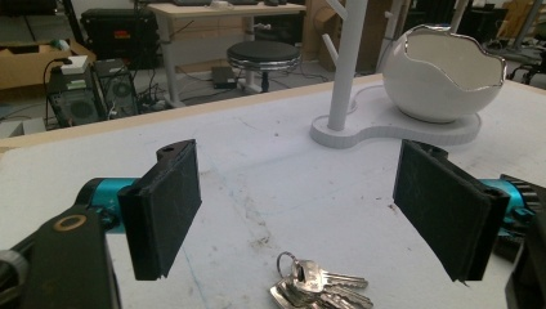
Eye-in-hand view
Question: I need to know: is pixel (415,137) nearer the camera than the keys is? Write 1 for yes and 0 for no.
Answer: 0

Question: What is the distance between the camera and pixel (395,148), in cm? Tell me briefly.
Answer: Roughly 32.2cm from the viewpoint.

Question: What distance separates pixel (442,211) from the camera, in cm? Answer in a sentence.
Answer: The depth is 7.6cm.

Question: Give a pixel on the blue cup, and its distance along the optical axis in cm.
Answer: This image doesn't seem to have a blue cup in it.

